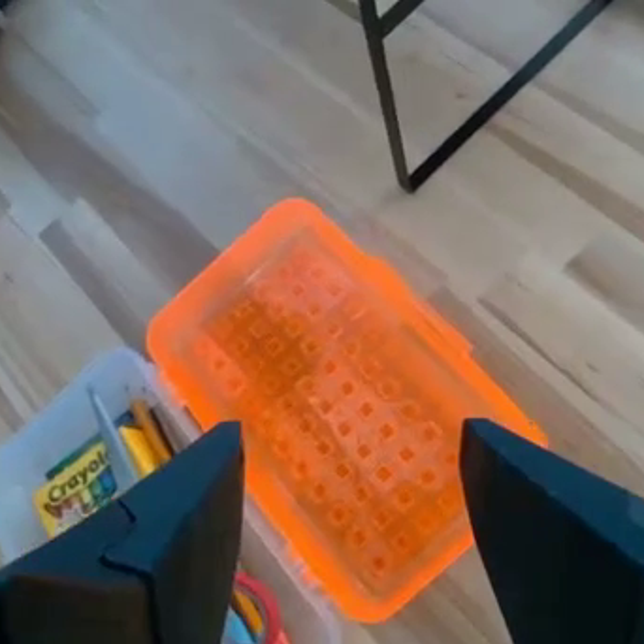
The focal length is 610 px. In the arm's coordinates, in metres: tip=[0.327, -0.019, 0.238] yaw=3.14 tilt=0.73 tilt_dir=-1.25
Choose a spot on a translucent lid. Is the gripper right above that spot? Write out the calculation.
Translucent lid: at (302, 349)
Where the gripper would land: (449, 516)
Gap right in the image ≈ -0.080 m
Gap up in the image ≈ 0.099 m
Image right, in the arm's axes = (cos(yaw), sin(yaw)) = (cos(3.14), sin(3.14)) = (-1.000, 0.002)
Image up, in the arm's axes = (-sin(yaw), cos(yaw)) = (-0.002, -1.000)
Move = gap right × image right + gap up × image up = -0.080 × (-1.000, 0.002) + 0.099 × (-0.002, -1.000) = (0.080, -0.099) m
New position = tip + move = (0.327, -0.019) + (0.080, -0.099) = (0.407, -0.118) m
Length of the move = √(0.080² + (-0.099)²) = 0.127 m
Lined up (within 0.02 m)? 0.127 ≥ 0.02, so no
